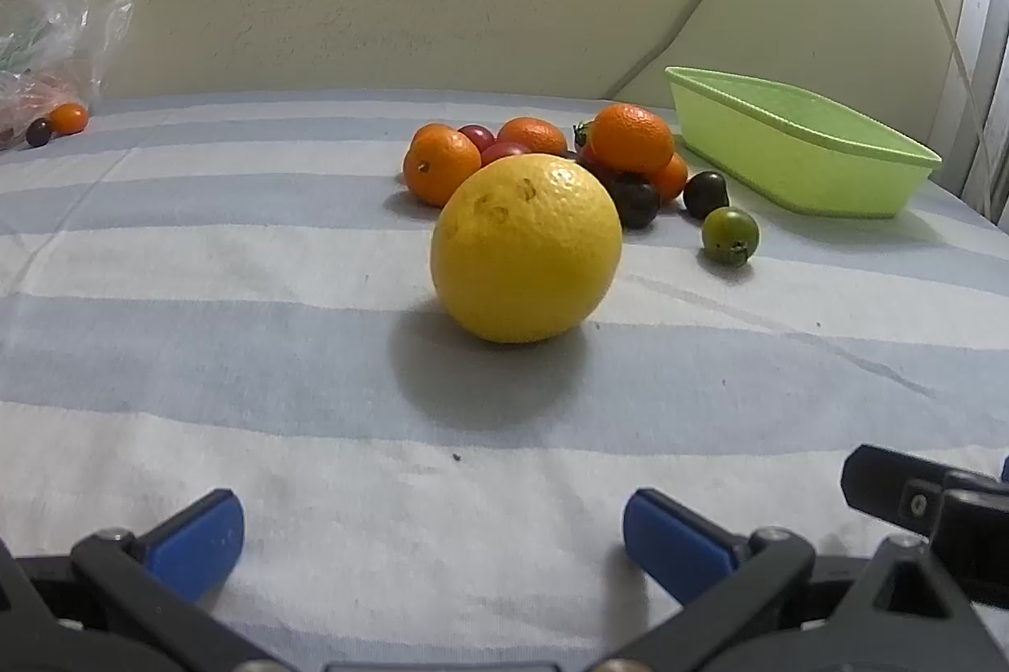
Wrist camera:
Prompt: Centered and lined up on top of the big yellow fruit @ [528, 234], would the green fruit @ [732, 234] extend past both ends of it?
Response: No

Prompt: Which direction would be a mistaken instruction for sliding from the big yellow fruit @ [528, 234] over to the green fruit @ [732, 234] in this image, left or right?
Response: Left

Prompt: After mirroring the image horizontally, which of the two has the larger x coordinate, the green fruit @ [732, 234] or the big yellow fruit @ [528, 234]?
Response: The big yellow fruit

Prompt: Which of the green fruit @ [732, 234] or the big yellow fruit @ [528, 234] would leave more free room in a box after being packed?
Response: The green fruit

